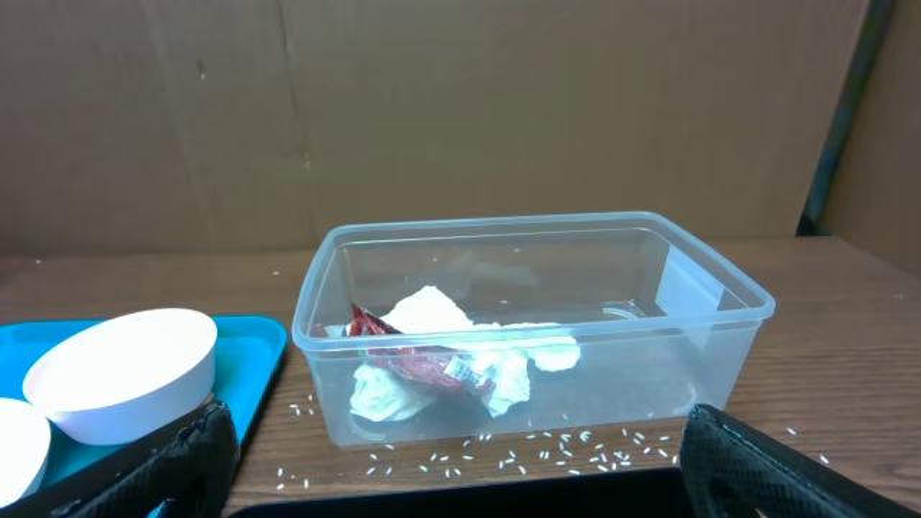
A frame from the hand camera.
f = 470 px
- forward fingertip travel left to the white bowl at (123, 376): 217 millimeters
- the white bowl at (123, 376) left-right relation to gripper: left
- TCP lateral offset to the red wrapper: left by 15 millimeters
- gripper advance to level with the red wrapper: 168 millimeters
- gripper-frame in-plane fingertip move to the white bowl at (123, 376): left by 263 millimeters and down by 164 millimeters
